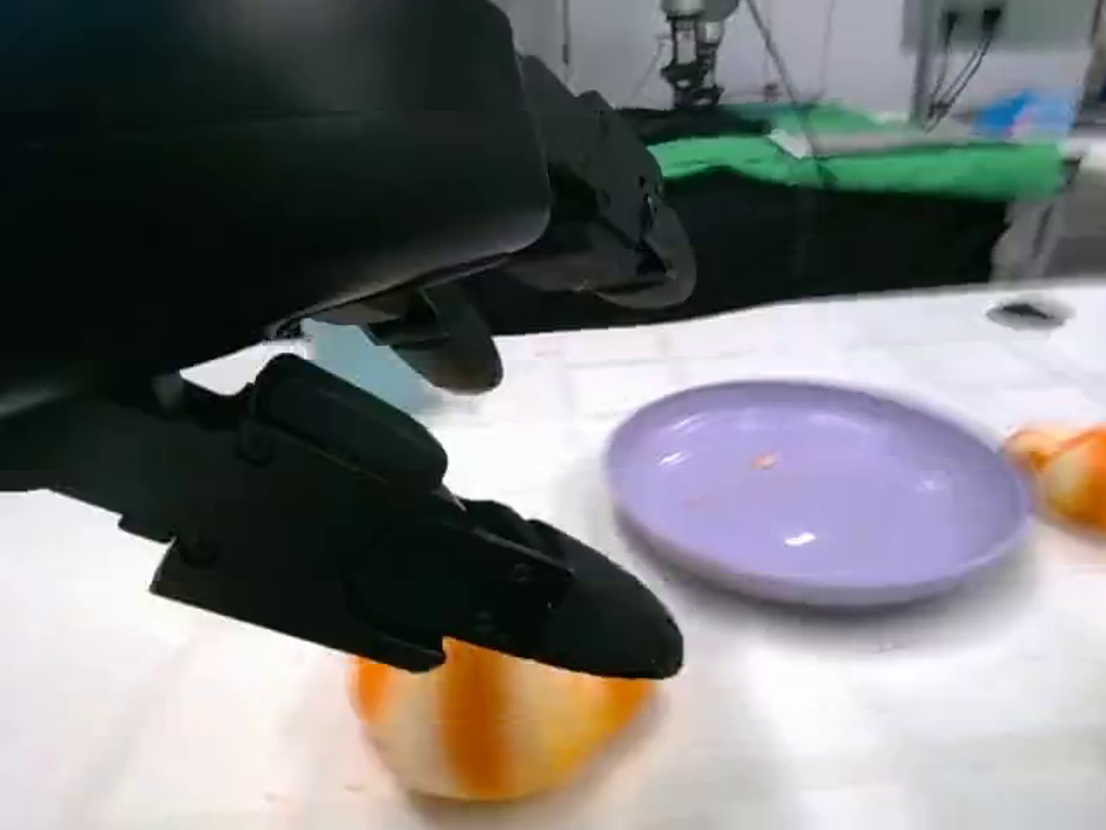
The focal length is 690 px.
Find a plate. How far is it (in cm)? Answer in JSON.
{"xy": [821, 502], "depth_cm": 34.6}
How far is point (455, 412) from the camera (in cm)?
47.1
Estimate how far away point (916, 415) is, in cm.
37.8
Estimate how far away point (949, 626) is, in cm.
26.9
